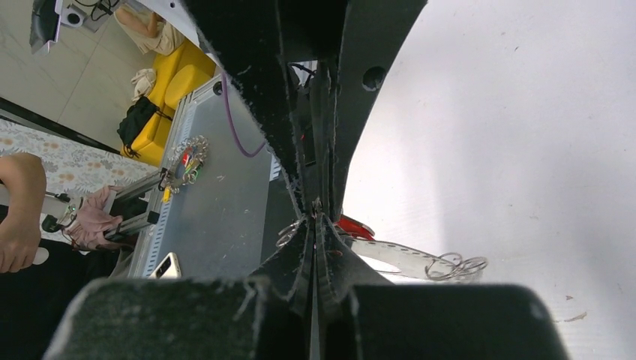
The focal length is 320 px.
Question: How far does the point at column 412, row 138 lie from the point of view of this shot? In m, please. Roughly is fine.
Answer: ~0.45 m

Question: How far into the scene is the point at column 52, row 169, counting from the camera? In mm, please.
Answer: ~2033 mm

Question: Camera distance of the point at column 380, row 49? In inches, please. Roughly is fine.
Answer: ~4 in

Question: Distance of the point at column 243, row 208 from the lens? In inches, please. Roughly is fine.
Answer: ~24 in

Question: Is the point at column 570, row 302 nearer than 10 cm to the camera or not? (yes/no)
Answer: no

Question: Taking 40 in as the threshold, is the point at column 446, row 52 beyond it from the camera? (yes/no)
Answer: no

